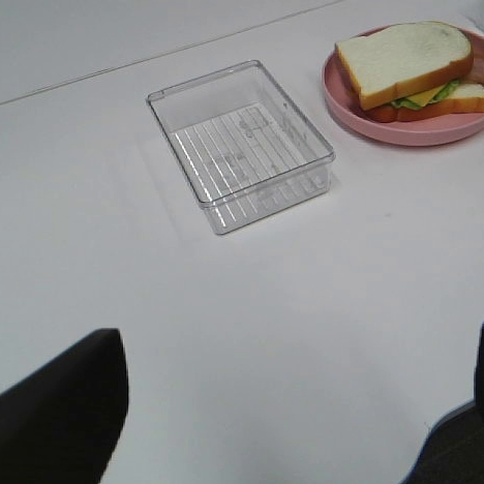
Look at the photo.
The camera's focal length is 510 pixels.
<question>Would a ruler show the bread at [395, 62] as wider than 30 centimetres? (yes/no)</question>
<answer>no</answer>
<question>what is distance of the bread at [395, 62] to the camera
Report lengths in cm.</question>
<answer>53.9 centimetres</answer>
